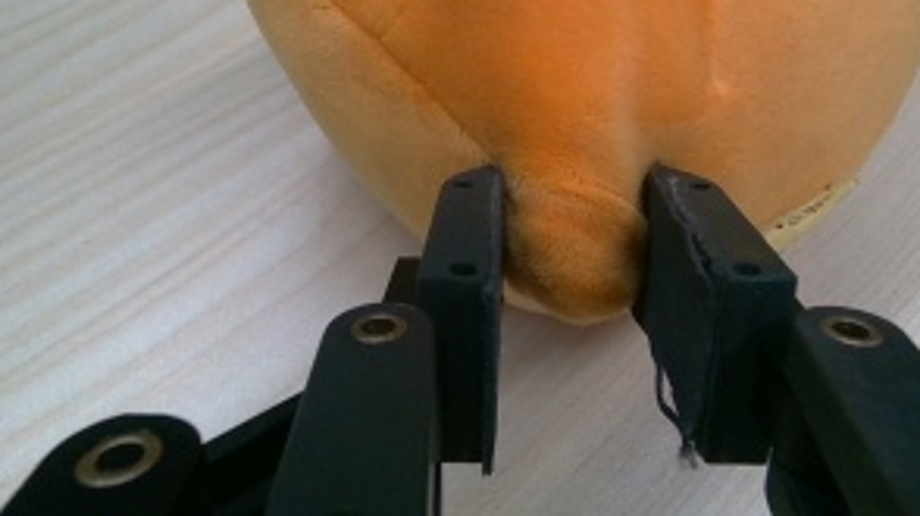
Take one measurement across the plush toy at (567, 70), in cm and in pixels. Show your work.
Physical span ≈ 11.4 cm
Opposite edges: (286, 70), (915, 70)
Span in pixels = 915 − 286 = 629 px
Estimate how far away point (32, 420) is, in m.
0.14
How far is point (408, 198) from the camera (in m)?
0.12
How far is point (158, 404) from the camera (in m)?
0.14
